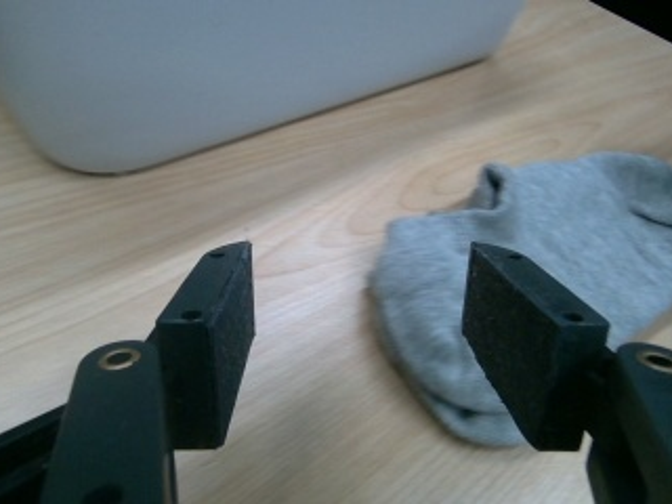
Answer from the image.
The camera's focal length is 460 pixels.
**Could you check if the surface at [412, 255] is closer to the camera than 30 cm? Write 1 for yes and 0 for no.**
1

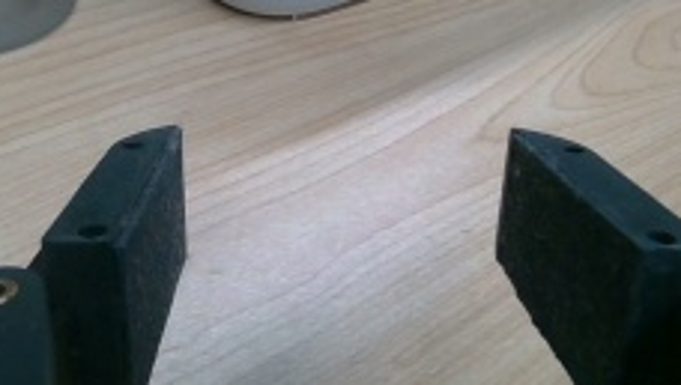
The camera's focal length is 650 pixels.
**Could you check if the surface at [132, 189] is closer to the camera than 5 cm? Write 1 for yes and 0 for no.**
0

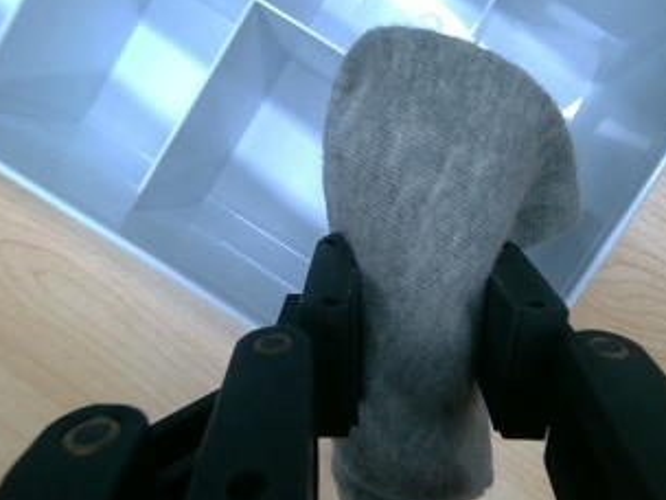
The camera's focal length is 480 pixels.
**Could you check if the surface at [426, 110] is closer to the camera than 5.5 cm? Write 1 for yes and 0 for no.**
0

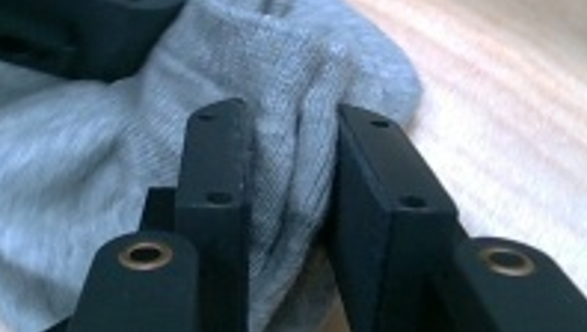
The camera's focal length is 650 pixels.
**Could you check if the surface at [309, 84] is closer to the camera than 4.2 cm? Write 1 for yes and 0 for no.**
0

